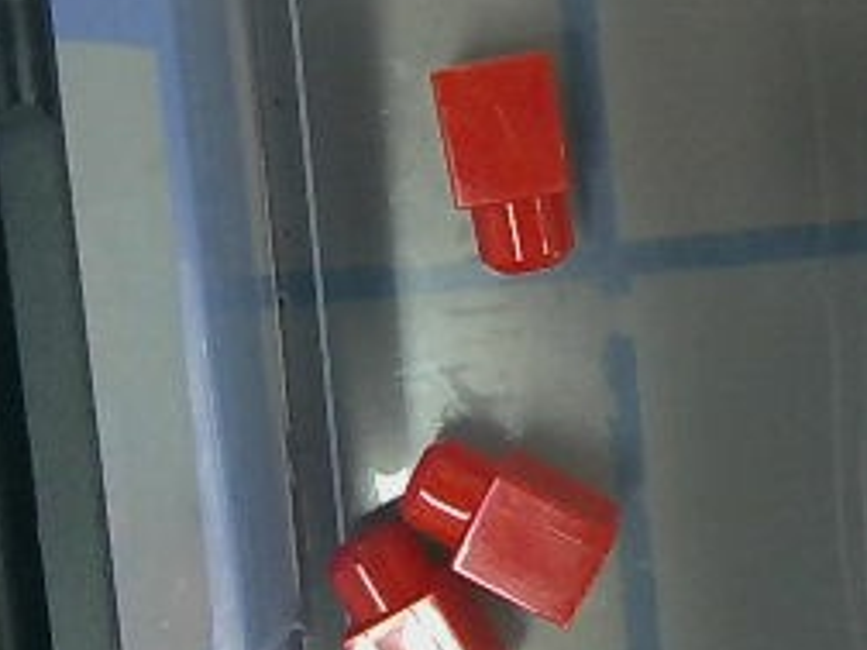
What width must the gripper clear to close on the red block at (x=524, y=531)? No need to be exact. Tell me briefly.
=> It's about 4 cm across.
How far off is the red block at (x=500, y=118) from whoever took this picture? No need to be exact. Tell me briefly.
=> Close to 41 cm.
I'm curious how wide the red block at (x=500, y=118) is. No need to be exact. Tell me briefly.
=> Something like 3 cm.
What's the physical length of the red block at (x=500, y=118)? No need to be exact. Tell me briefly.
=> It's 6 cm long.
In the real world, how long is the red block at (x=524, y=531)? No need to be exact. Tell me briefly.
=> It's about 6 cm long.
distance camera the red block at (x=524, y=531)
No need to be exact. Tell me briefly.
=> The camera is 42 cm from the red block at (x=524, y=531).
